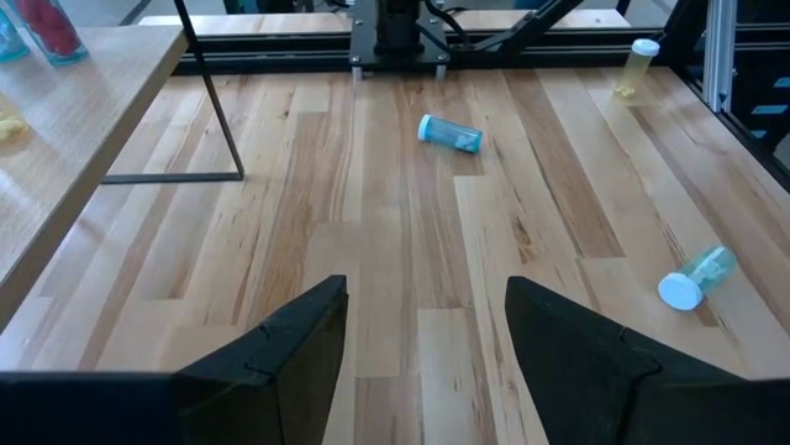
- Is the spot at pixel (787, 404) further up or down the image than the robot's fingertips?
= down
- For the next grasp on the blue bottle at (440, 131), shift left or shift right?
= right
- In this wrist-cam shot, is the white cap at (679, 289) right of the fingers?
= yes
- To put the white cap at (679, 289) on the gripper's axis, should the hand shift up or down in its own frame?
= down
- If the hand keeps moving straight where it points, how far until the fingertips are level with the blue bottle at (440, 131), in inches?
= 12.7
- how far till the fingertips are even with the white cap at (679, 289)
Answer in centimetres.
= 15.9
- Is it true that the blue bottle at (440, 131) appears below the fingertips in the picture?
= no
